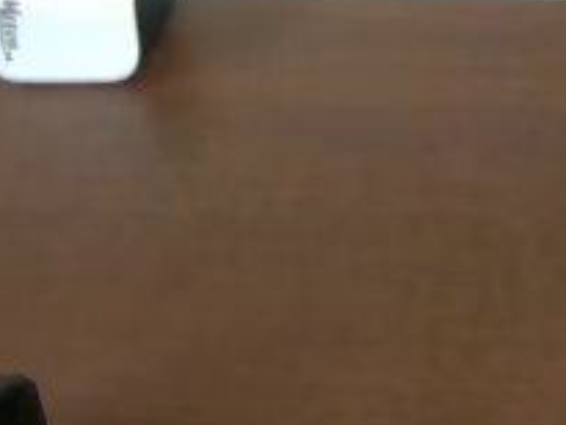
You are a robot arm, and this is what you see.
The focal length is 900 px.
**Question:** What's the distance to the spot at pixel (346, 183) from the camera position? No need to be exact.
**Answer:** Around 439mm.

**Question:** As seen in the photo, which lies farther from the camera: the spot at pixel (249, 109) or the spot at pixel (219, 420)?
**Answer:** The spot at pixel (249, 109) lies farther out.

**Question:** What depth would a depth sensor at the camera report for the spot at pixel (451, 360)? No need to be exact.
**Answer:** About 337mm from the camera.

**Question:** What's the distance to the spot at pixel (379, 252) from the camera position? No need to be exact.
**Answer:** 394mm from the camera.

